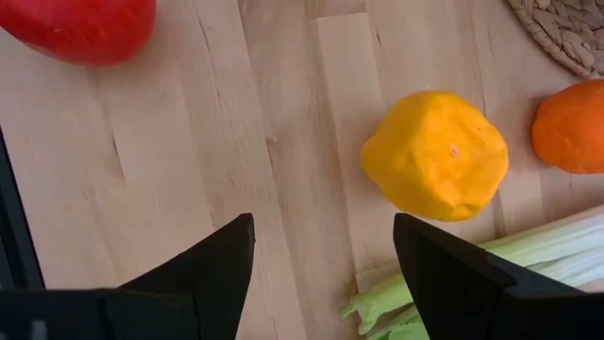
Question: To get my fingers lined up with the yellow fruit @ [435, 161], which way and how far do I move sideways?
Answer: 5.9 centimeters right

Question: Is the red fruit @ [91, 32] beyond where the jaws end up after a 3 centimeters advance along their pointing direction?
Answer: Yes

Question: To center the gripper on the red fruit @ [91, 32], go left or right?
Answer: Left

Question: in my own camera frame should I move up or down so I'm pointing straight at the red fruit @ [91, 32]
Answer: Up

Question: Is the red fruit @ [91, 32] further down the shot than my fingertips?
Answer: No

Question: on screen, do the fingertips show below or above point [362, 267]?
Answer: Above

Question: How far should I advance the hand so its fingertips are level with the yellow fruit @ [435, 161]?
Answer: 5.5 centimeters

